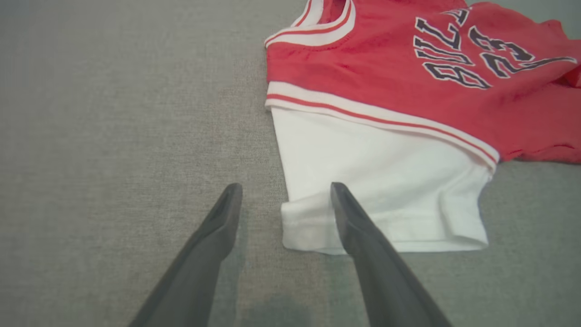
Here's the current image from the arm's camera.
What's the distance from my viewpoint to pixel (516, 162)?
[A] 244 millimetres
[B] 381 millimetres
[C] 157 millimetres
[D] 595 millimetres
C
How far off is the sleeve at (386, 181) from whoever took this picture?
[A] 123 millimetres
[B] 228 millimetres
A
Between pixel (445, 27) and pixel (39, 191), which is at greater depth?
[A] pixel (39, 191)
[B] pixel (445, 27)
B
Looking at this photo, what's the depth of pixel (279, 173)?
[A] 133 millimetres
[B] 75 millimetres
A
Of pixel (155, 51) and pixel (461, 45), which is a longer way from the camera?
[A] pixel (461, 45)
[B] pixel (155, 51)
A
